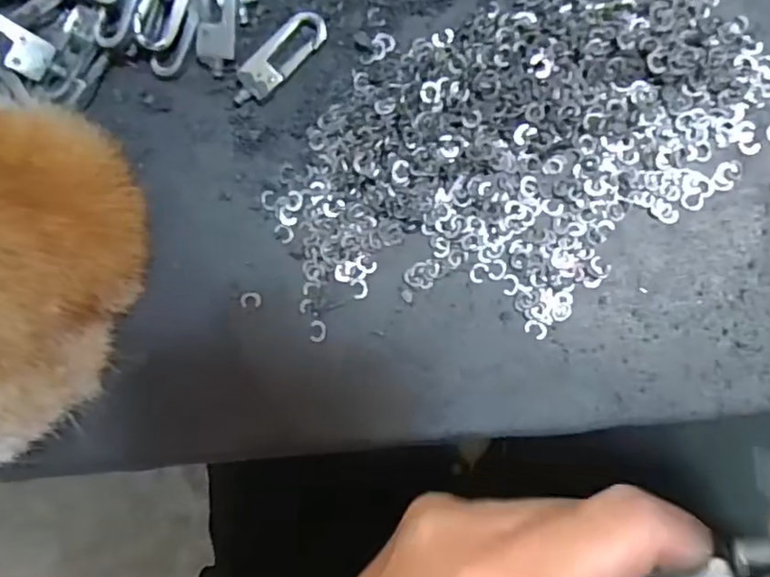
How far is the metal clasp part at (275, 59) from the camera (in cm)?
23.4
